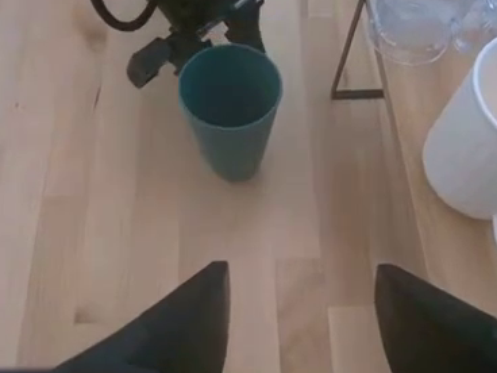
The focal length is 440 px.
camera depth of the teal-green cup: 39 centimetres
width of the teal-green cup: 8 centimetres
